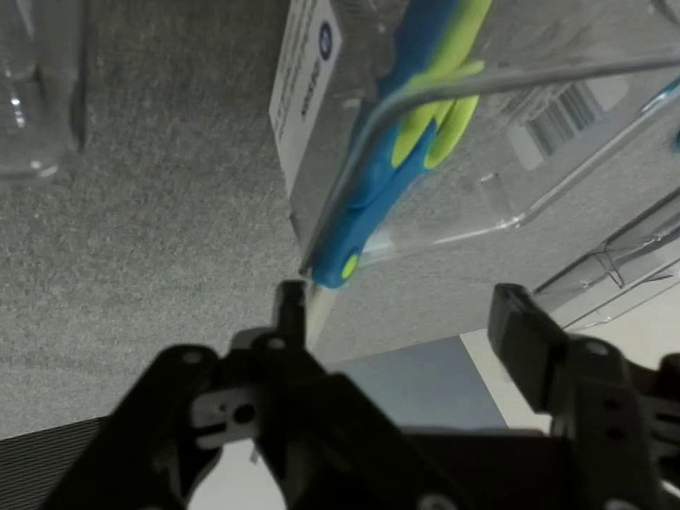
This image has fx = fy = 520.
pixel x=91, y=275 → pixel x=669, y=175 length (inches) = 19.2
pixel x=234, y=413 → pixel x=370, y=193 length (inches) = 2.9
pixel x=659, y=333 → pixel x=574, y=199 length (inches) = 20.4
